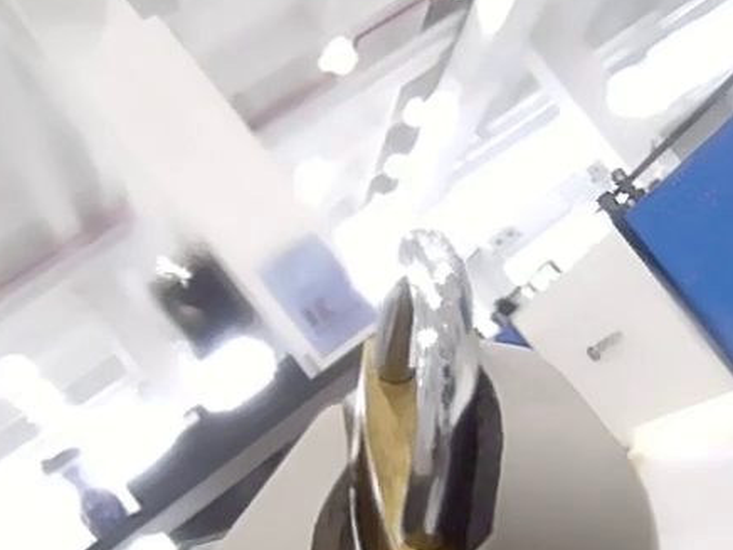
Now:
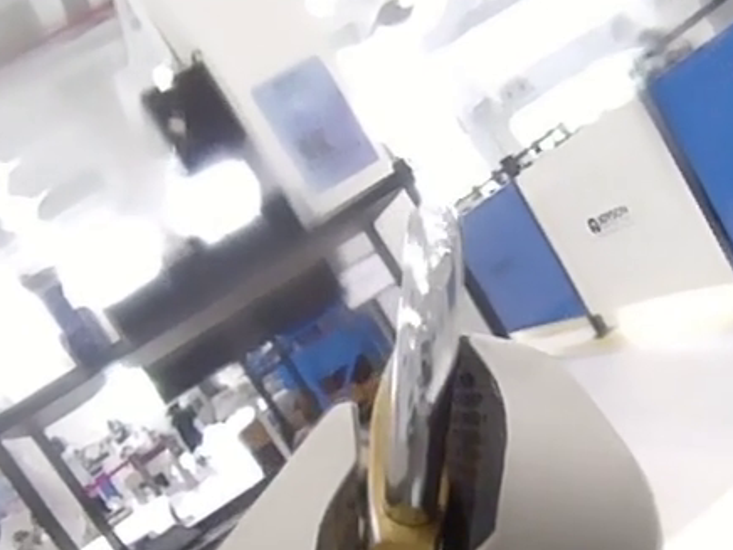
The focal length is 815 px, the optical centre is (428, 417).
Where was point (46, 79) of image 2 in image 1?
[64, 283]
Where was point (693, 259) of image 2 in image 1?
[694, 374]
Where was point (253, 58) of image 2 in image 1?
[255, 241]
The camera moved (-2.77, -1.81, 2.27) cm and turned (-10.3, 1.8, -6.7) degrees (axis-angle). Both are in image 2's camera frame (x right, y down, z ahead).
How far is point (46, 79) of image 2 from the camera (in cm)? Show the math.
Match in image 1: (64, 283)
Lens distortion: small
Without the rotation = (64, 283) rotated by (10.3, -1.8, 6.7) degrees = (41, 76)
Shift in x = 41 − 46 = -5 px, too small to triangulate
Estimated depth ≈ 495.2 cm
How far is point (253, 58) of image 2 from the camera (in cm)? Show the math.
Match in image 1: (255, 241)
Lens distortion: small
Without the rotation = (255, 241) rotated by (10.3, -1.8, 6.7) degrees = (249, 56)
Shift in x = 249 − 253 = -4 px, too small to triangulate
Estimated depth ≈ 310.8 cm
